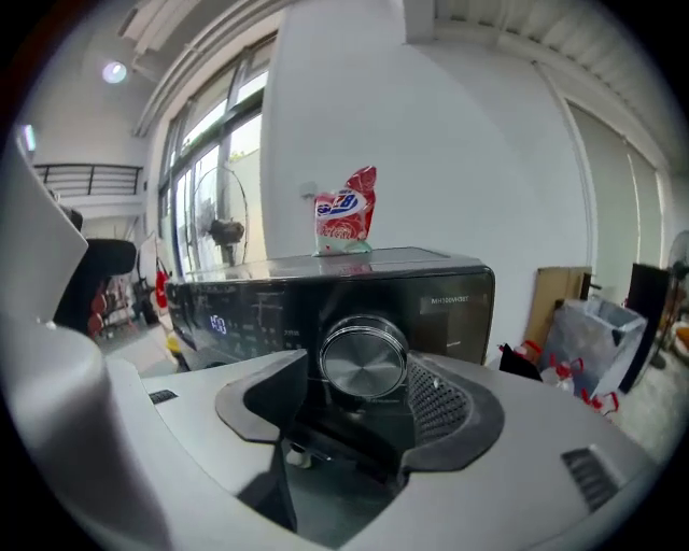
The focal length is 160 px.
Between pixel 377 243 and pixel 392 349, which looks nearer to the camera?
pixel 392 349

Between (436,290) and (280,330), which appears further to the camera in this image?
(280,330)

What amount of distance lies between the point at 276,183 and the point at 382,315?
3.797 feet

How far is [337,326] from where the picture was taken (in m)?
0.116

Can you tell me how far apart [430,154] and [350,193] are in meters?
0.648

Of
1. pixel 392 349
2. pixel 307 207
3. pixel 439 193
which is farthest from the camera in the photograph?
pixel 307 207

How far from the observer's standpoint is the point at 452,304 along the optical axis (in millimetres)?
108

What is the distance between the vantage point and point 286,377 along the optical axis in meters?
0.071

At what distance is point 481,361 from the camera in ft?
0.353

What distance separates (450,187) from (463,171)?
12.4 cm

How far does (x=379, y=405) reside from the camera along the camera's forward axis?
12.1 cm

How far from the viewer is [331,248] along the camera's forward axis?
0.417 metres

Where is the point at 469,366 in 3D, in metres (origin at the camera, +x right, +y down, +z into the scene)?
(0.058, 0.045, 0.063)

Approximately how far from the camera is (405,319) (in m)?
0.115

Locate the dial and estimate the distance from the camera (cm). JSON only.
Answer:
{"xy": [364, 362], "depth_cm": 10.5}

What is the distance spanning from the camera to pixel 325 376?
118 millimetres

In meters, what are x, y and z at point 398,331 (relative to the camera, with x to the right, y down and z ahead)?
(0.034, 0.041, 0.111)

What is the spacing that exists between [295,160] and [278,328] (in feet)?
3.625
